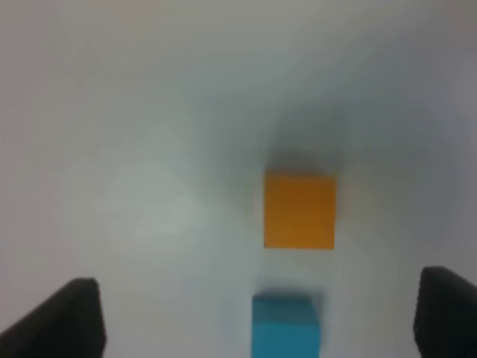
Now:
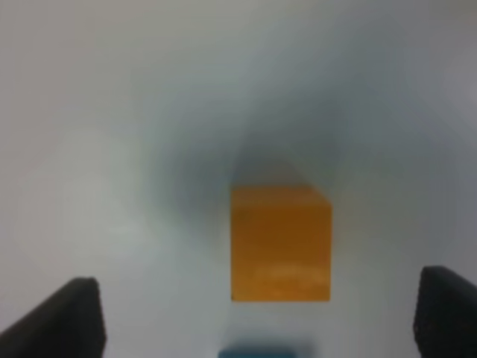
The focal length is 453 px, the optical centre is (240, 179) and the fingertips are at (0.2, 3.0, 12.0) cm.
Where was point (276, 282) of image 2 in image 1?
[296, 234]
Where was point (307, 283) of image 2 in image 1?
[318, 235]
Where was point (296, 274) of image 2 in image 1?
[310, 228]
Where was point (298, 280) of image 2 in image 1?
[311, 234]
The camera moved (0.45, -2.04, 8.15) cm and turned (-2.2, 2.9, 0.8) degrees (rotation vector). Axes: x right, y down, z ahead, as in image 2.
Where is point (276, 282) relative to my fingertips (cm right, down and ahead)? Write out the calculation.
In image 1: (296, 234)
Lens distortion: small
Corrected for the turn = (296, 234) rotated by (2.2, -2.9, -0.8) degrees = (273, 216)
Disparity in y = 216 − 282 = -66 px
Pixels from centre = 216 − 179 = 37 px
Depth = (focal length × move down − pixels from centre × move ahead) ÷ disparity = (453 × (-2.04) − 37 × 8.15) ÷ (-66) = (-924.12 − 301.55) ÷ (-66) = -1225.67 ÷ (-66) = 18.6 cm
Right of the camera = (x − centre x) × depth ÷ focal length = (276 − 240) × 18.6 ÷ 453 = 1.5 cm
Down from the camera = (y − centre y) × depth ÷ focal length = (282 − 179) × 18.6 ÷ 453 = 4.2 cm
From the fingertips = (right, down, depth) − fingertips = (1.5, 4.2, 18.6) − (0.2, 3.0, 12.0) = (1.3, 1.2, 6.6) cm
If I closed now, would that point be between the fingertips? no
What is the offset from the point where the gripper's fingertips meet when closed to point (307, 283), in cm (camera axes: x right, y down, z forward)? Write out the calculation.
In image 1: (318, 235)
Lens distortion: small
Corrected for the turn = (318, 235) rotated by (2.2, -2.9, -0.8) degrees = (295, 216)
Disparity in y = 216 − 283 = -67 px
Pixels from centre = 216 − 179 = 37 px
Depth = (focal length × move down − pixels from centre × move ahead) ÷ disparity = (453 × (-2.04) − 37 × 8.15) ÷ (-67) = (-924.12 − 301.55) ÷ (-67) = -1225.67 ÷ (-67) = 18.3 cm
Right of the camera = (x − centre x) × depth ÷ focal length = (307 − 240) × 18.3 ÷ 453 = 2.7 cm
Down from the camera = (y − centre y) × depth ÷ focal length = (283 − 179) × 18.3 ÷ 453 = 4.2 cm
From the fingertips = (right, down, depth) − fingertips = (2.7, 4.2, 18.3) − (0.2, 3.0, 12.0) = (2.5, 1.2, 6.3) cm
If I closed now, would that point be between the fingertips? no
